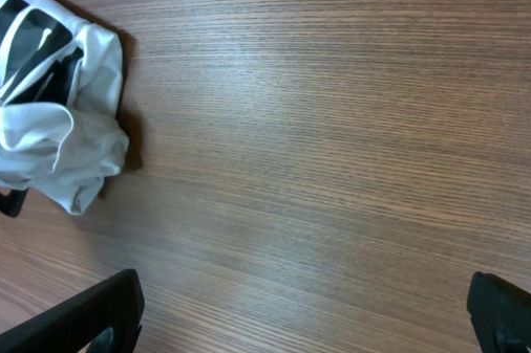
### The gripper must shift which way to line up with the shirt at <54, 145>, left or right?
left

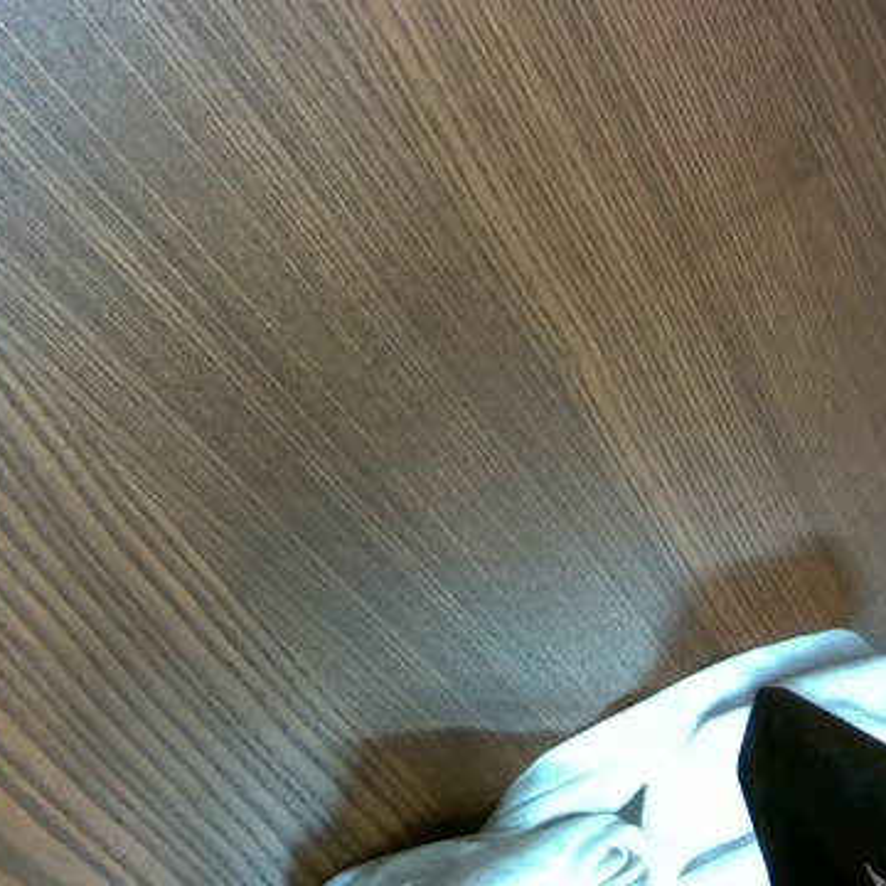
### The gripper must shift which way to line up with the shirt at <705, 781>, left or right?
right

